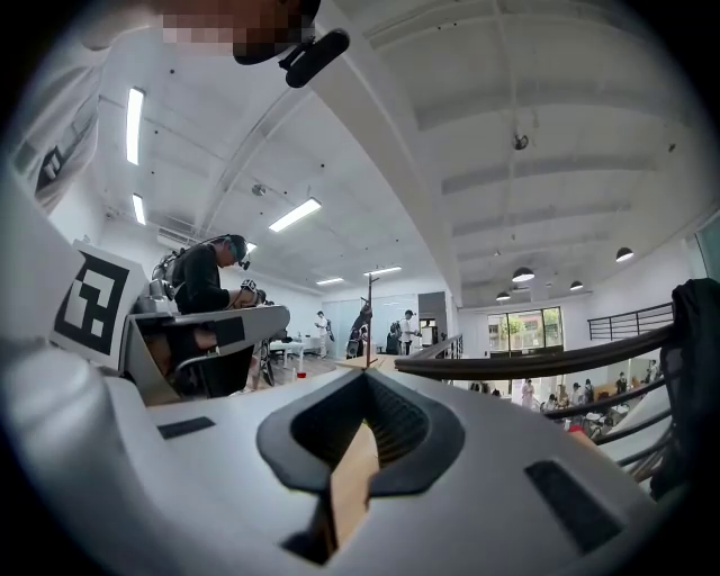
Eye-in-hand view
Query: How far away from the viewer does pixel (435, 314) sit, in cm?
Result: approximately 532.5cm
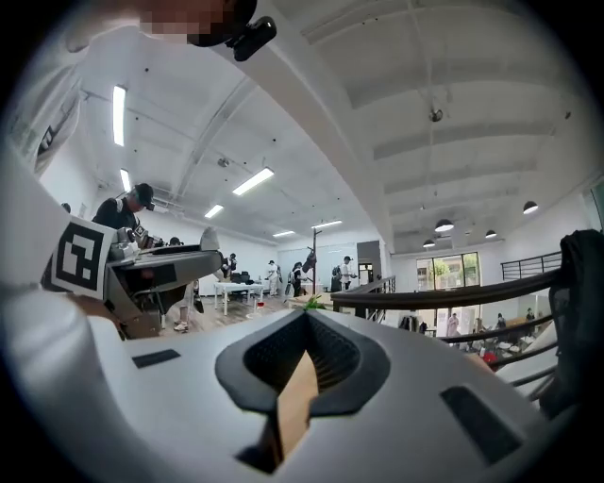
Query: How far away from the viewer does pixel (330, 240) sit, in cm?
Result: approximately 628.8cm
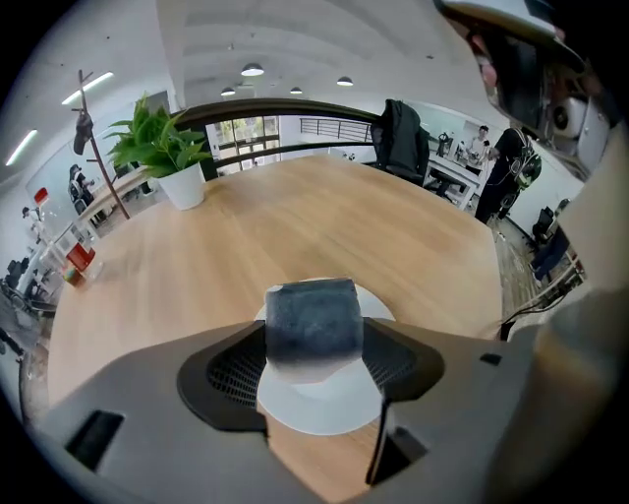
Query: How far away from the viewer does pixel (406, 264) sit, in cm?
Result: approximately 21.4cm
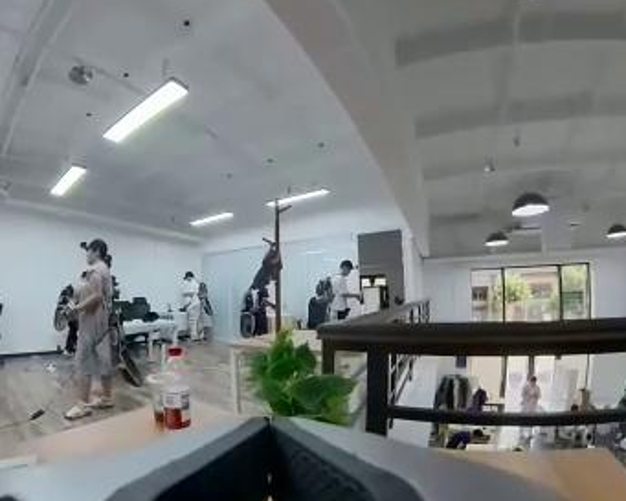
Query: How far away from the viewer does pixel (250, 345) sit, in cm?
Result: approximately 188.6cm
